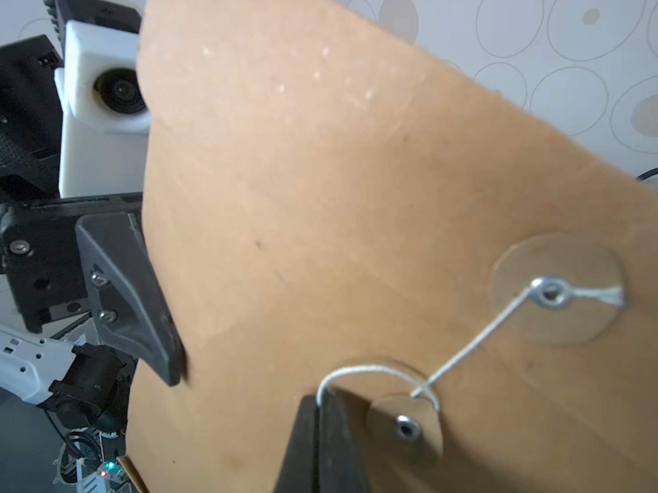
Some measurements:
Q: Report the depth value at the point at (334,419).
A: It's 3.1 inches away.
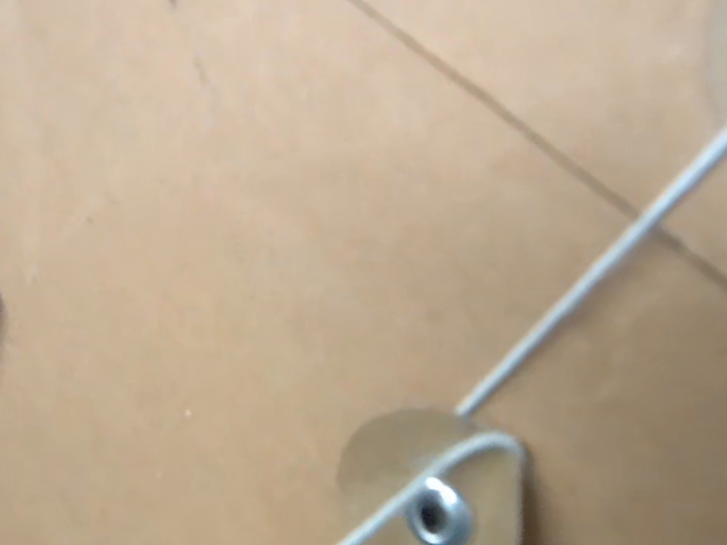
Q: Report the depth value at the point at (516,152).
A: It's 2.7 inches away.
